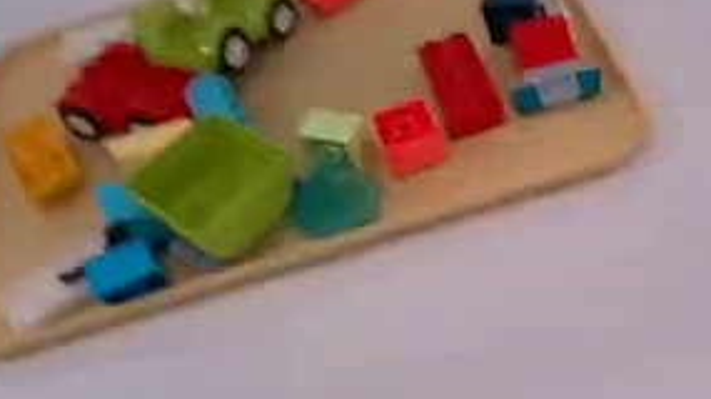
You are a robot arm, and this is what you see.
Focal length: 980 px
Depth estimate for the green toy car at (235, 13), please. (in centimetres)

About 59.3 cm.

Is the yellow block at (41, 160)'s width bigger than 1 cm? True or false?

True.

